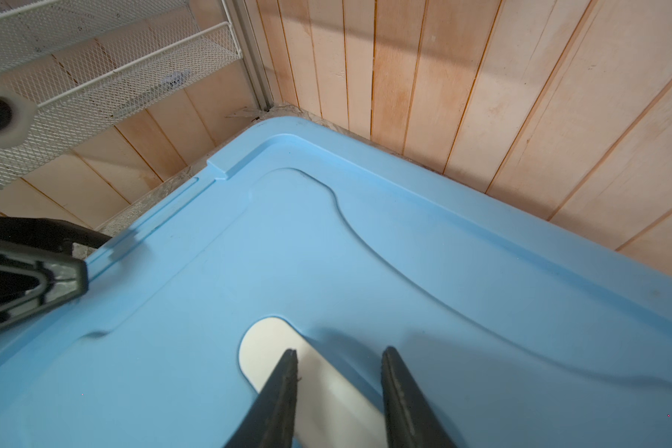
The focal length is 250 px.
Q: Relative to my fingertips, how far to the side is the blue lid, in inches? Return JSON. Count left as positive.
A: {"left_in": -3}
